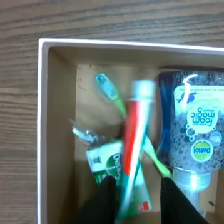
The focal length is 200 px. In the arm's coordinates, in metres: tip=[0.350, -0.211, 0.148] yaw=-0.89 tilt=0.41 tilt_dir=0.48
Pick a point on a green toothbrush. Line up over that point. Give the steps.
Green toothbrush: at (106, 87)
Where the gripper would land: (129, 141)
Gap right in the image ≈ -0.026 m
Gap up in the image ≈ 0.056 m
Image right, in the arm's axes = (cos(yaw), sin(yaw)) = (cos(-0.89), sin(-0.89)) = (0.629, -0.777)
Image up, in the arm's axes = (-sin(yaw), cos(yaw)) = (0.777, 0.629)
Move = gap right · image right + gap up · image up = -0.026 · (0.629, -0.777) + 0.056 · (0.777, 0.629) = (0.027, 0.055) m
Goal = tip + move = (0.350, -0.211) + (0.027, 0.055) = (0.377, -0.156) m
Distance to move = √(0.027² + 0.055²) = 0.061 m
Lined up before moving (within 0.02 m)? 0.061 ≥ 0.02, so no
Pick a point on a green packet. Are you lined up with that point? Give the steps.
Green packet: at (102, 164)
Where the gripper would land: (129, 141)
Gap right in the image ≈ -0.026 m
Gap up in the image ≈ -0.026 m
Image right, in the arm's axes = (cos(yaw), sin(yaw)) = (cos(-0.89), sin(-0.89)) = (0.629, -0.777)
Image up, in the arm's axes = (-sin(yaw), cos(yaw)) = (0.777, 0.629)
Move = gap right · image right + gap up · image up = -0.026 · (0.629, -0.777) + (-0.026) · (0.777, 0.629) = (-0.037, 0.004) m
Goal = tip + move = (0.350, -0.211) + (-0.037, 0.004) = (0.313, -0.207) m
Distance to move = √((-0.037)² + 0.004²) = 0.037 m
Lined up (within 0.02 m)? 0.037 ≥ 0.02, so no
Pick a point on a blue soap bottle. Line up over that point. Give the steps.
Blue soap bottle: at (195, 125)
Where the gripper would land: (129, 141)
Gap right in the image ≈ 0.067 m
Gap up in the image ≈ 0.016 m
Image right, in the arm's axes = (cos(yaw), sin(yaw)) = (cos(-0.89), sin(-0.89)) = (0.629, -0.777)
Image up, in the arm's axes = (-sin(yaw), cos(yaw)) = (0.777, 0.629)
Move = gap right · image right + gap up · image up = 0.067 · (0.629, -0.777) + 0.016 · (0.777, 0.629) = (0.055, -0.042) m
Goal = tip + move = (0.350, -0.211) + (0.055, -0.042) = (0.405, -0.253) m
Distance to move = √(0.055² + (-0.042)²) = 0.069 m
Lined up before moving (within 0.02 m)? 0.069 ≥ 0.02, so no
